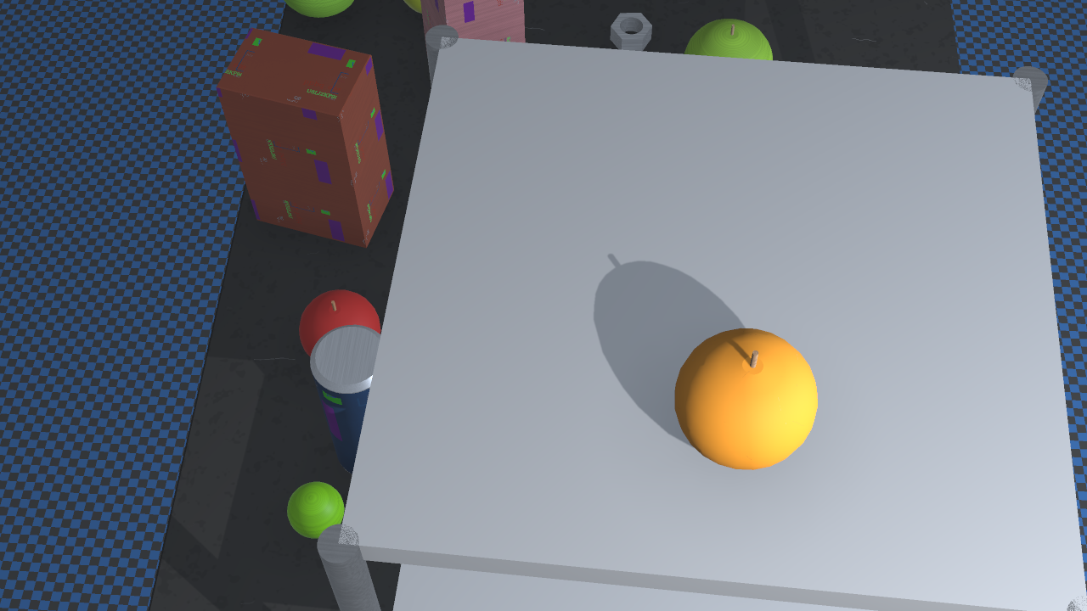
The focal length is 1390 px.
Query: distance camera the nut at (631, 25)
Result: Somewhere near 125.5cm.
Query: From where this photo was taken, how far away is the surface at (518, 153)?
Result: 72.2cm or so.
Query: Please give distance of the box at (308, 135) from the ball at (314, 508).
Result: Somewhere around 27.4cm.
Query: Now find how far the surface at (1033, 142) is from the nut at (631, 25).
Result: I get 58.6cm.
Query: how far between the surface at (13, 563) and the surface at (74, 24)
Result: My estimate is 90.0cm.
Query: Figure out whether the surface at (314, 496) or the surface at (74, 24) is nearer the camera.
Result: The surface at (314, 496).
